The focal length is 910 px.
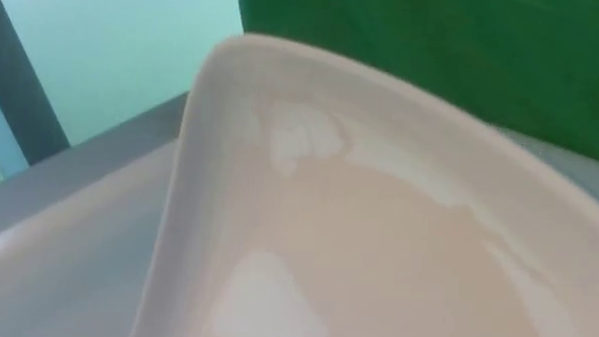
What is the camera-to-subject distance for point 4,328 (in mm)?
434

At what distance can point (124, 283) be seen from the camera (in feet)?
1.524

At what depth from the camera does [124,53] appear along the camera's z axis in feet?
4.678

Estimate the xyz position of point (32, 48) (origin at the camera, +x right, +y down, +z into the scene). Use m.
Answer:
(-0.372, -0.167, 1.349)

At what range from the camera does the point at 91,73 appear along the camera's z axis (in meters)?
1.404

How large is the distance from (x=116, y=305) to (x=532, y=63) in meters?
0.234

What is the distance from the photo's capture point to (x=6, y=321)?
0.433 meters

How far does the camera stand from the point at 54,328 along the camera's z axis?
1.472 ft

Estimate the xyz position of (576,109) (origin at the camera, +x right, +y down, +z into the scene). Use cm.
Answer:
(12.2, -2.6, 39.5)

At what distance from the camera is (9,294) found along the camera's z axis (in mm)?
433

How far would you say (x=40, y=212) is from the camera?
46.0 centimetres

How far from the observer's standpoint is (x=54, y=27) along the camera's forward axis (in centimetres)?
136.2

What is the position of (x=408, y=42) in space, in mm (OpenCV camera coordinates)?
(56, -65, 471)

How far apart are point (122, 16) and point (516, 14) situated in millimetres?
1080
